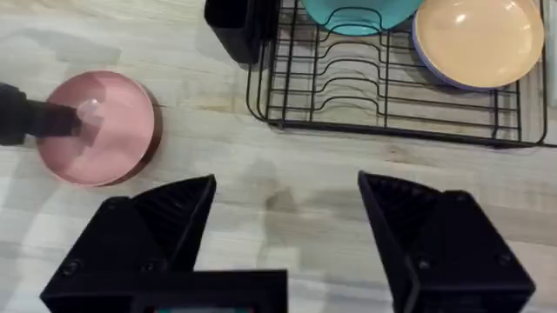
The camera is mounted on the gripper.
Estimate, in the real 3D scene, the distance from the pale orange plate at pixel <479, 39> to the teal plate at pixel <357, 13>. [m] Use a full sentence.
The teal plate at pixel <357, 13> lies at a distance from the pale orange plate at pixel <479, 39> of about 0.182 meters.

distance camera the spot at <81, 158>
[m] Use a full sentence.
The z-distance from the camera to the spot at <81, 158> is 0.483 meters.

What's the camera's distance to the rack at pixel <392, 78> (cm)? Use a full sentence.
The rack at pixel <392, 78> is at a depth of 49.3 centimeters.

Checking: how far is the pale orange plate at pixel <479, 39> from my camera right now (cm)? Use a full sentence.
From the lens, the pale orange plate at pixel <479, 39> is about 46.8 centimeters away.

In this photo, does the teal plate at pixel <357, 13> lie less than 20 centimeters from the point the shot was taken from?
No.

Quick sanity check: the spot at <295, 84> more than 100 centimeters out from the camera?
No.

